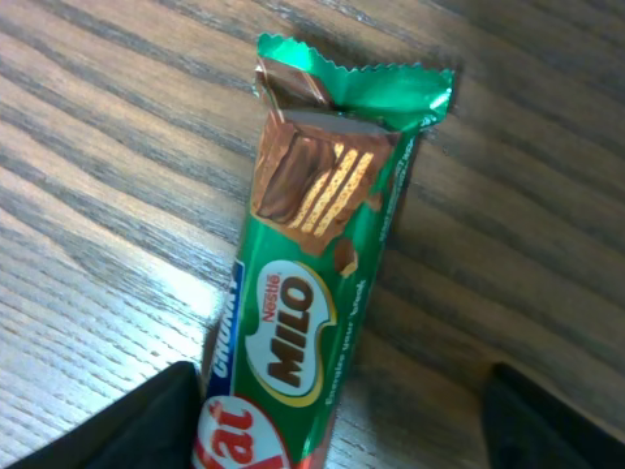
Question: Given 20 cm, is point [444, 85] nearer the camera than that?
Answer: yes

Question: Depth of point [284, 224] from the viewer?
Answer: Depth: 7.8 cm.

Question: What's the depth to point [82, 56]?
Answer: Around 10.3 cm.

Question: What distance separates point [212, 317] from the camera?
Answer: It's 10.3 cm away.

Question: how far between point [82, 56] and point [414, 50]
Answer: Roughly 7.8 cm.

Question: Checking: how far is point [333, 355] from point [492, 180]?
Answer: They're about 5.2 cm apart.

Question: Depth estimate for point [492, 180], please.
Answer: Depth: 9.3 cm.

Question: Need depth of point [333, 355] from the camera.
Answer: Point [333, 355] sits about 8.0 cm away.

